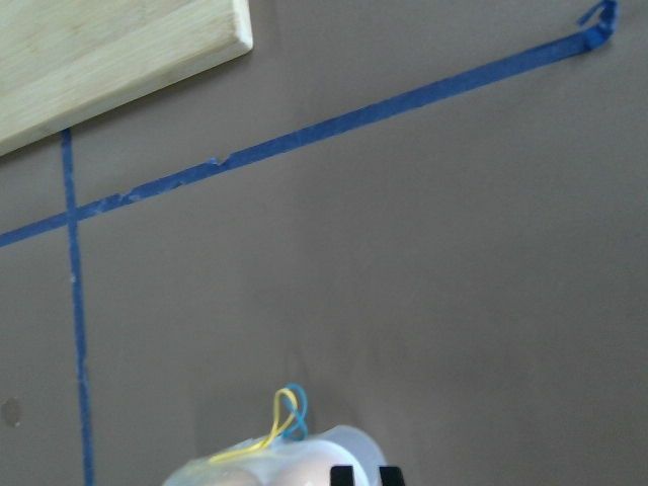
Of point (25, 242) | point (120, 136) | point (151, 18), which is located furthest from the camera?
point (25, 242)

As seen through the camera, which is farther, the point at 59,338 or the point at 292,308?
the point at 59,338

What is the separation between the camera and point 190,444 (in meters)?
0.283

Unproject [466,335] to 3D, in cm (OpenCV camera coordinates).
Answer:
(6.8, 4.6, 22.7)

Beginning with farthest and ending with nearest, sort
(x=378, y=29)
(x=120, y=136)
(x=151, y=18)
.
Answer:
(x=120, y=136)
(x=151, y=18)
(x=378, y=29)

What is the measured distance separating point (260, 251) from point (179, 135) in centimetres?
10.0

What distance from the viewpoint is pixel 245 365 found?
0.895 feet

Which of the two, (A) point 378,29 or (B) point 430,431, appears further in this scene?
(A) point 378,29

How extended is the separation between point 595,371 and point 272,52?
242 millimetres

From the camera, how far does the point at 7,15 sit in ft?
1.178

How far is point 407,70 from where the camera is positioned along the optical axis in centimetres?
25.0

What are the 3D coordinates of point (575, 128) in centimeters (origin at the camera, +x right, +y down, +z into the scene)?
(11.6, -5.2, 21.6)

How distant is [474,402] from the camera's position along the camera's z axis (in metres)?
0.223

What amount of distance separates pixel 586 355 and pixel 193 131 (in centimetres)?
25.3

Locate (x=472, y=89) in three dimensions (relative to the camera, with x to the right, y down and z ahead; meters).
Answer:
(0.074, -0.077, 0.236)

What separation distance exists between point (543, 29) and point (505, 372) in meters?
0.164

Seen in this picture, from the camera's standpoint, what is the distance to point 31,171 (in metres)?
0.360

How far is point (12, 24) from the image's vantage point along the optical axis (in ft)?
1.168

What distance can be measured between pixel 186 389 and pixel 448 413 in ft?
0.514

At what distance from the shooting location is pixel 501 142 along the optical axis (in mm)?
228

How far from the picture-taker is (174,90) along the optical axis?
0.311 meters

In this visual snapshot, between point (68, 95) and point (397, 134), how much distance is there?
9.28 inches

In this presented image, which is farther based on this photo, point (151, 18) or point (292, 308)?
point (151, 18)
